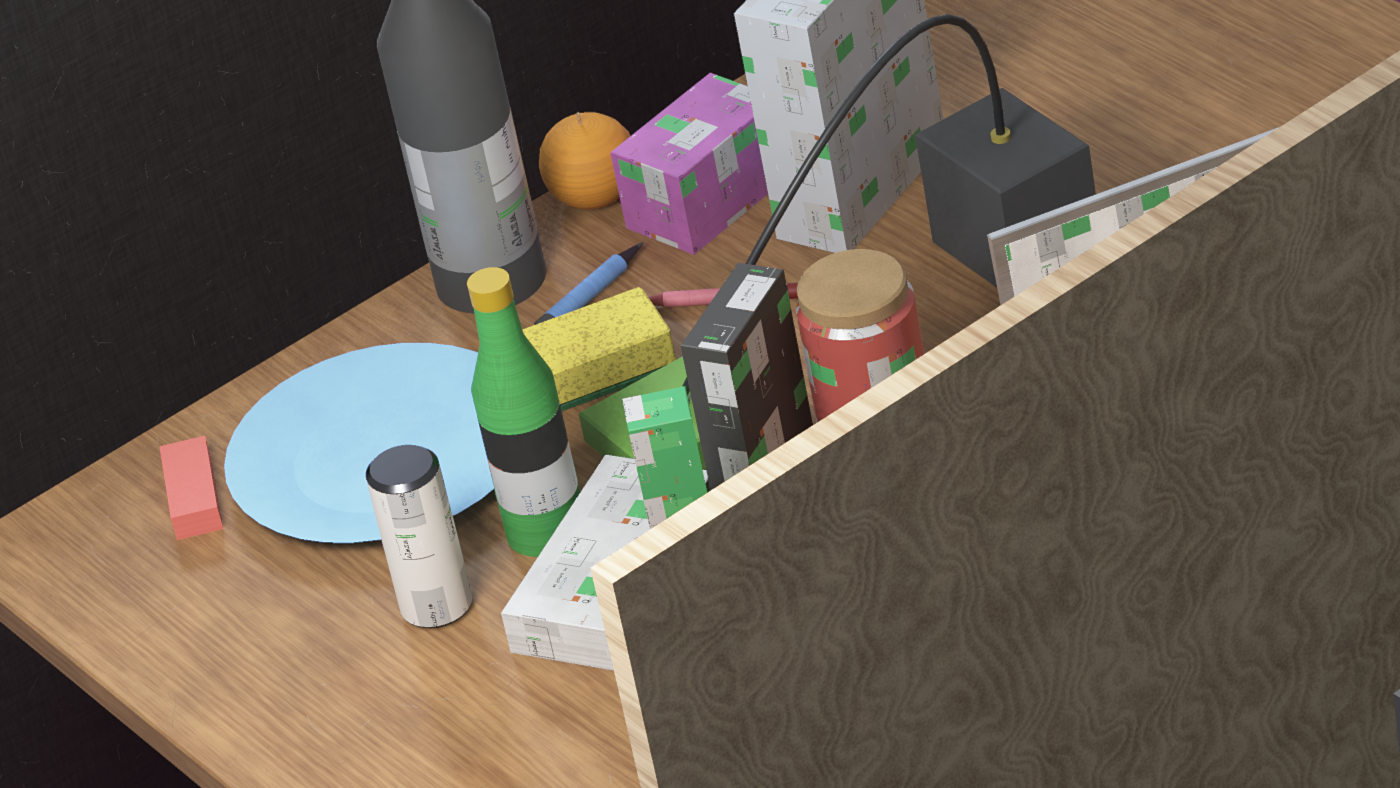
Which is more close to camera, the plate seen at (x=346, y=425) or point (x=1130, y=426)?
point (x=1130, y=426)
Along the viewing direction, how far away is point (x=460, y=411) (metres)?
3.8
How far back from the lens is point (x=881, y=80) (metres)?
3.9
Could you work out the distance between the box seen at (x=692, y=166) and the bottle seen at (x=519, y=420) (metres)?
0.4
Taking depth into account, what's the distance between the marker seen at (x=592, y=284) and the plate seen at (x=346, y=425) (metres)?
0.2
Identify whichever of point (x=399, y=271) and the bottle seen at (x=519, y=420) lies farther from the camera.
point (x=399, y=271)
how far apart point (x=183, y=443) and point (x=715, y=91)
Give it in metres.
0.5
